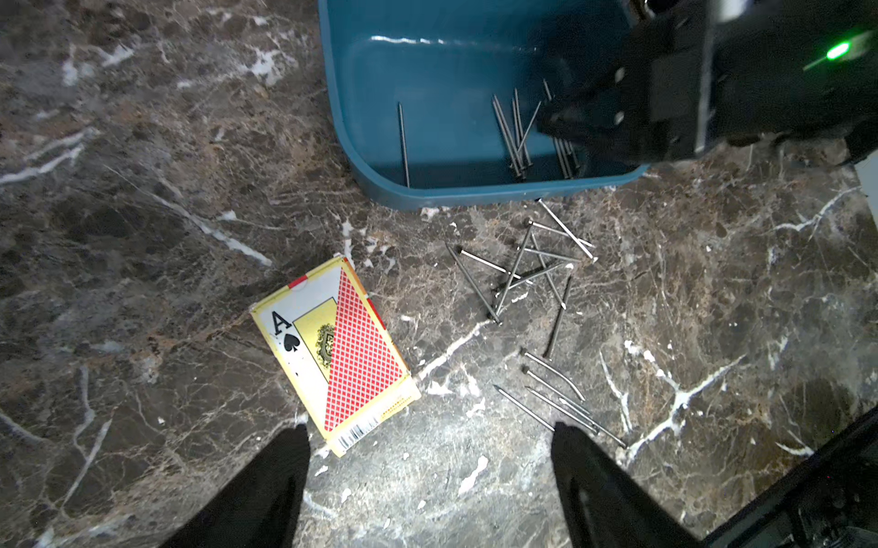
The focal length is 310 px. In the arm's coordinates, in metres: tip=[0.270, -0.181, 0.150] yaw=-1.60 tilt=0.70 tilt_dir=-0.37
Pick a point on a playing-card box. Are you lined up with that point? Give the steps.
Playing-card box: pixel (318, 320)
Going straight down, the gripper lands at: (383, 378)
Error right in the picture ≈ -0.043 m
Error up in the picture ≈ 0.036 m
Picture right, in the arm's axes = (cos(yaw), sin(yaw)) = (cos(-1.60), sin(-1.60)) = (-0.029, -1.000)
Picture up, in the arm's axes = (-sin(yaw), cos(yaw)) = (1.000, -0.029)
Move = error right · picture right + error up · picture up = -0.043 · (-0.029, -1.000) + 0.036 · (1.000, -0.029) = (0.037, 0.042) m
New position = tip + move = (0.270, -0.181) + (0.037, 0.042) = (0.307, -0.139) m
Length of the move = √(0.037² + 0.042²) = 0.056 m
Lined up (within 0.02 m)? 0.056 ≥ 0.02, so no
